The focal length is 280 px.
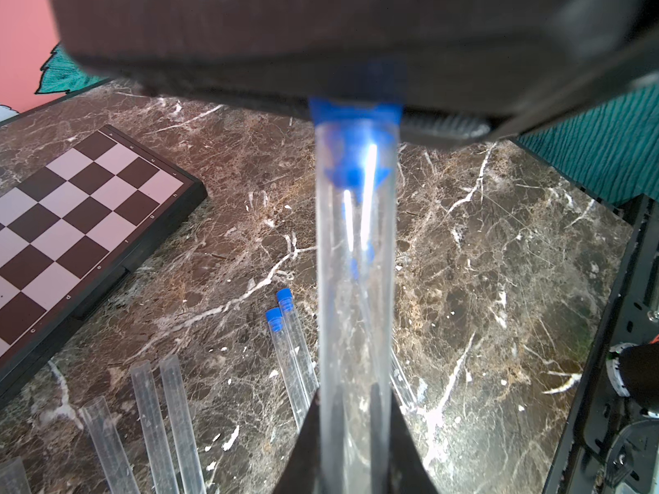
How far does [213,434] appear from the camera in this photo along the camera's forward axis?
0.258m

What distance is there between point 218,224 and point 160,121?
0.182 metres

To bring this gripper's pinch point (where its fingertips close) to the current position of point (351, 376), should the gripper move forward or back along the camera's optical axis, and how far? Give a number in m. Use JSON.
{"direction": "back", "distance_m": 0.036}

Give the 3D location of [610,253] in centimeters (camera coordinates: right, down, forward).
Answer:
(40.7, 0.9, 37.4)

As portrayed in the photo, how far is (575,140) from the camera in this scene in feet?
1.474

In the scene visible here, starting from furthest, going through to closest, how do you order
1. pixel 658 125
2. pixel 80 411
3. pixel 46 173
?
pixel 658 125
pixel 46 173
pixel 80 411

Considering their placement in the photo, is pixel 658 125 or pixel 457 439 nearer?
pixel 457 439

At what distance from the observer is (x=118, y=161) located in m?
0.332

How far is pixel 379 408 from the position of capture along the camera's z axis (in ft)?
0.203

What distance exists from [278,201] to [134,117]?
0.235 metres

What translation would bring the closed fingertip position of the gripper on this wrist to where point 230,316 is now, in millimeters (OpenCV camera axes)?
(-109, 20, 204)

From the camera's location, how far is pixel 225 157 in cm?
38.4

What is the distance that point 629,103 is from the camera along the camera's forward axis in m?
0.371

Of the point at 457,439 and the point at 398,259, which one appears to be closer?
the point at 457,439

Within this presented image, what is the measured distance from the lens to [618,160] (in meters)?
0.423

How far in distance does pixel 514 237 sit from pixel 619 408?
0.204 m

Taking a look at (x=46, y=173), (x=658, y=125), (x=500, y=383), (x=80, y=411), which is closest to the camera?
(x=80, y=411)

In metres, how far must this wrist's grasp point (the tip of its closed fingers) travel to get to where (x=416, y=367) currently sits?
0.228

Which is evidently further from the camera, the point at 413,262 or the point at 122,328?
the point at 413,262

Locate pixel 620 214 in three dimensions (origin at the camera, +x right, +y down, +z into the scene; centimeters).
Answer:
(49.0, -5.1, 43.0)

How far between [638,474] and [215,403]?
1.376ft

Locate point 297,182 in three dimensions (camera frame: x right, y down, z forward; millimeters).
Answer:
(-43, -82, 378)

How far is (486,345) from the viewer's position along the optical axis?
309 mm

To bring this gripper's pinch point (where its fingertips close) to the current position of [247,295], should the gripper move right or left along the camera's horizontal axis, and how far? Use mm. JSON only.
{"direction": "left", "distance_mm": 95}

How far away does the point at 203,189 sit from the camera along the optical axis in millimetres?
343

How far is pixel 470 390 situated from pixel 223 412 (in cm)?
24.8

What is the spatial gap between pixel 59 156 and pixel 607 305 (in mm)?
718
